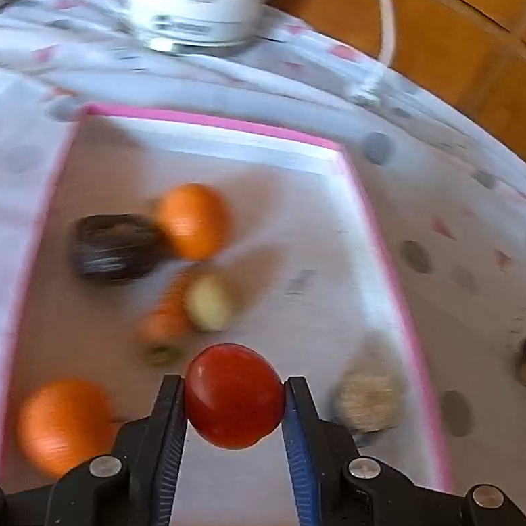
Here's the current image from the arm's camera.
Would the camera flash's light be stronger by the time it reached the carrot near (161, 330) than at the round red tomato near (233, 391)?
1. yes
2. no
2. no
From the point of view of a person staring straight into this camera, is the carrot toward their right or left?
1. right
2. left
1. right
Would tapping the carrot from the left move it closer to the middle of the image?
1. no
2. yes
2. yes
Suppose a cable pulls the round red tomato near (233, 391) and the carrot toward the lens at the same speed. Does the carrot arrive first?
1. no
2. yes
1. no
